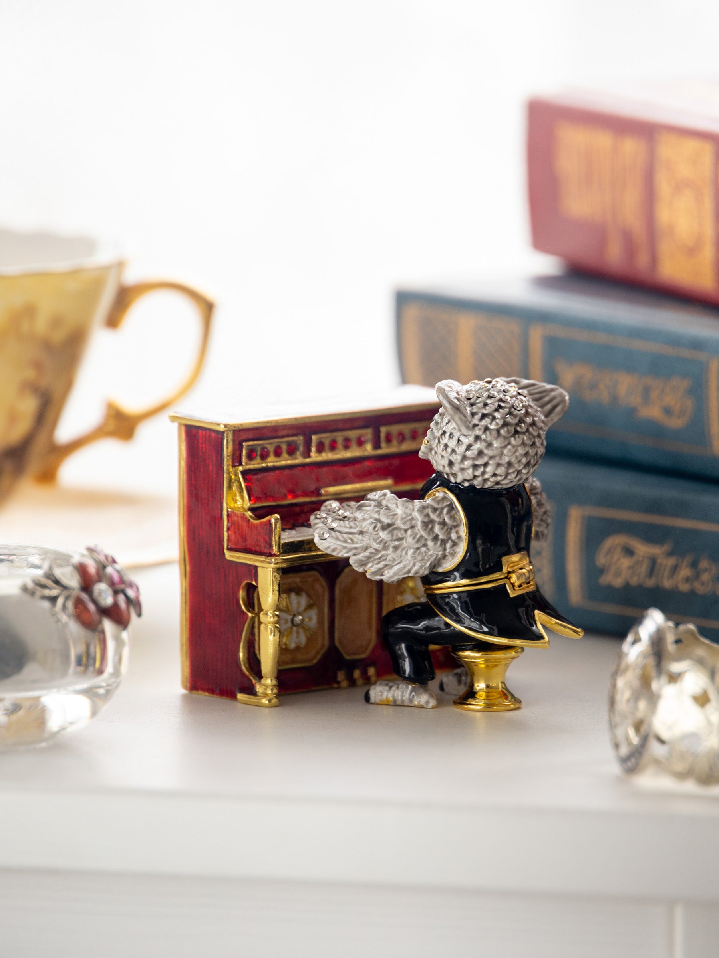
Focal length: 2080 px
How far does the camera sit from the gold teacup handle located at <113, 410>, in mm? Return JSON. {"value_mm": 458}
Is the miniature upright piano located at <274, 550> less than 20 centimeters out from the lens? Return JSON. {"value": false}
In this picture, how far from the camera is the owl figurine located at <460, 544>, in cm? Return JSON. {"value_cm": 35.2}
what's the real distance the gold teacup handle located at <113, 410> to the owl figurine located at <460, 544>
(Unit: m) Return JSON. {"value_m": 0.130}
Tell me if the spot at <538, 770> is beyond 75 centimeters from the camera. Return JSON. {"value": false}
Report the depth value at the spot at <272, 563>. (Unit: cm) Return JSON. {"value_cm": 35.4}
